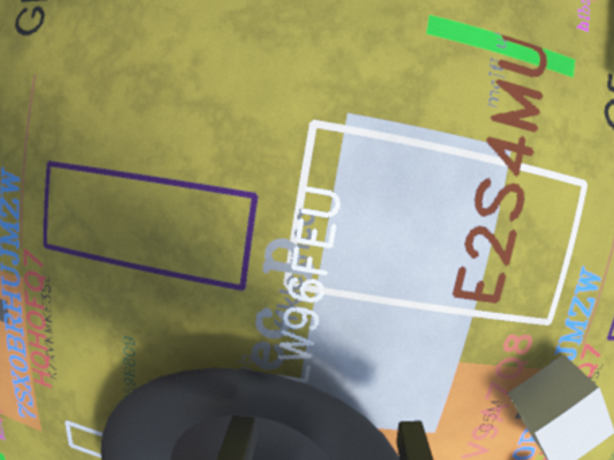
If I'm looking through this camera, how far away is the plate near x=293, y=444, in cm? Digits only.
18.2

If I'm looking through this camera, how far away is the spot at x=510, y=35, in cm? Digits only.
14.8

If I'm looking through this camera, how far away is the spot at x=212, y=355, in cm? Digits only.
18.0

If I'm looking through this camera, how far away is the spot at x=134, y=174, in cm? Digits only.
16.7

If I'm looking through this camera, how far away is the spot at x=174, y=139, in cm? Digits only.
16.3

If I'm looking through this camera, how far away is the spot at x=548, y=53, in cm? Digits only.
14.8

